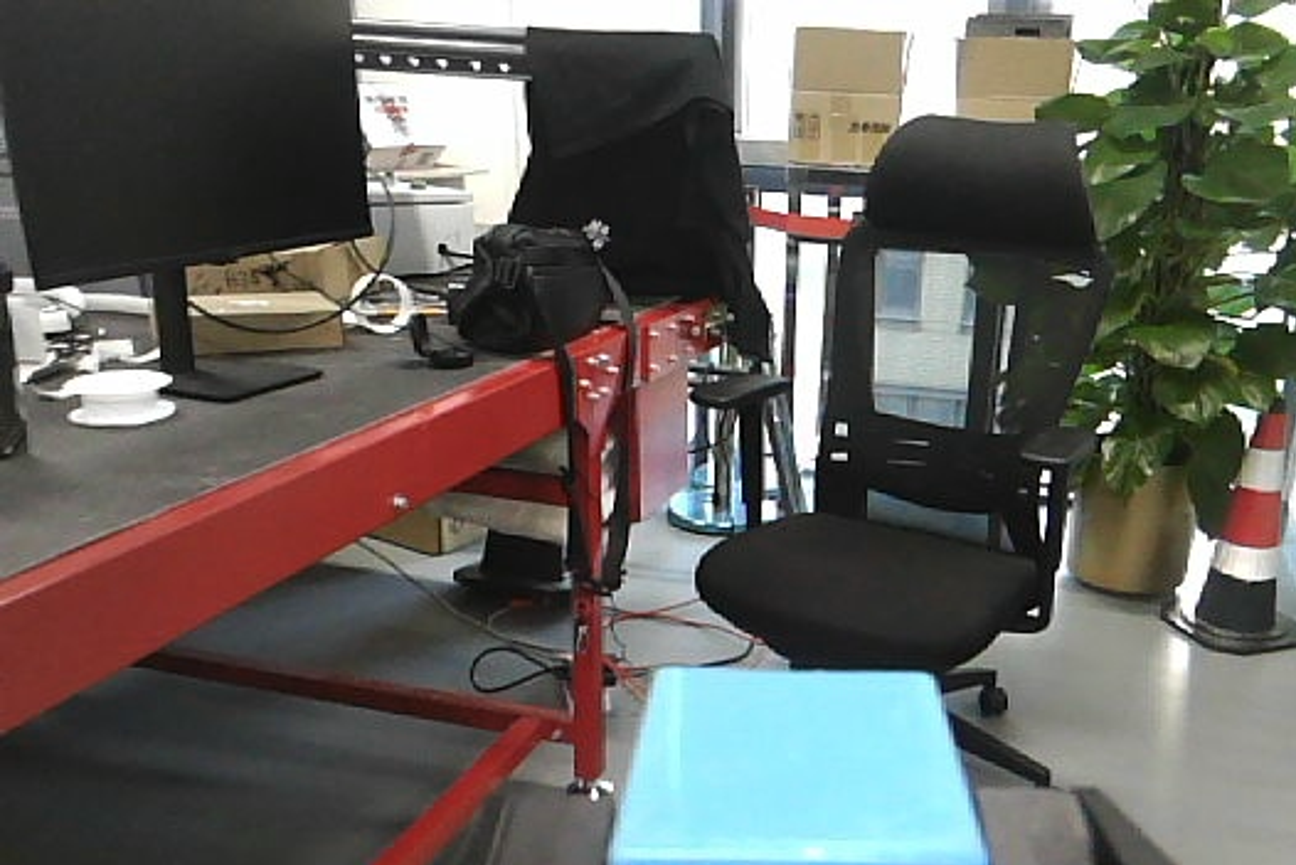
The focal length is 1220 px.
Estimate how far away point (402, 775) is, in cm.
223.6
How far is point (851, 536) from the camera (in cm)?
228.5
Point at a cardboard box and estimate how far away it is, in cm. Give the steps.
Location: (1038, 67)
Edges: (959, 78), (1070, 78)
Apparent size = 1070 - 959 = 111 px
True size ≈ 27.3 cm
Depth = focal length · true size / apparent size = 1220 · 27.3 / 111 = 300.1 cm
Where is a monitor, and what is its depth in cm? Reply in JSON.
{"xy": [183, 134], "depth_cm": 129.1}
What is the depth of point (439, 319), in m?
1.69
